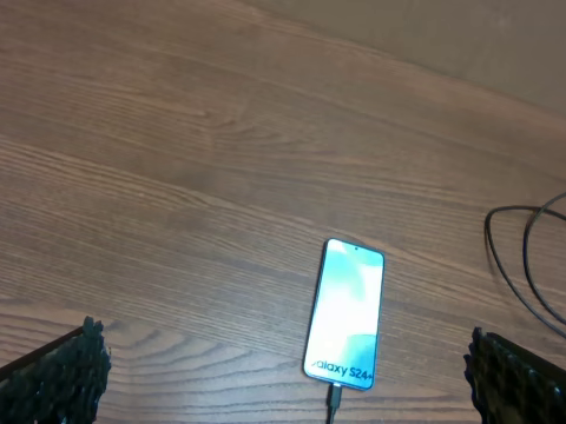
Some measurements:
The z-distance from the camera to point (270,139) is 52cm.
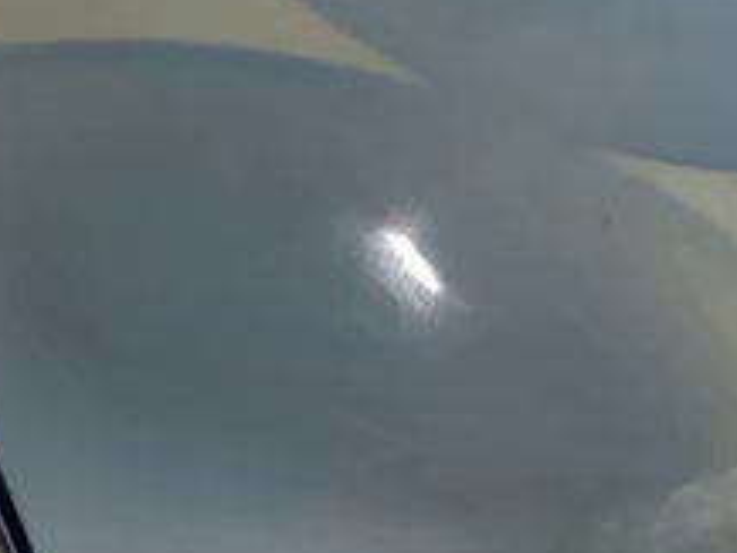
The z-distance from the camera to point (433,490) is 8cm.
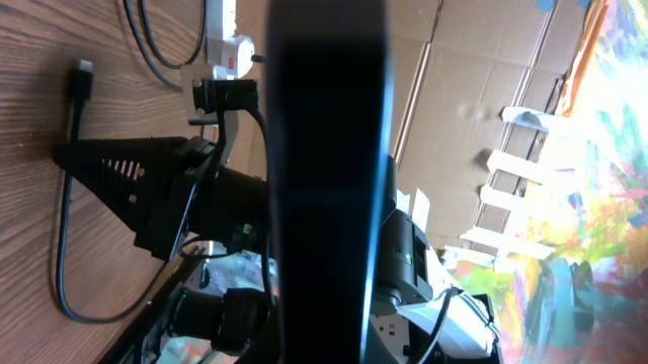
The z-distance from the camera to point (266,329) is 7cm.
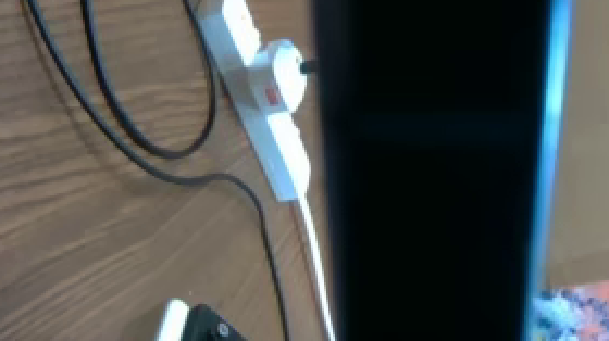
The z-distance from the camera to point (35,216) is 37cm.
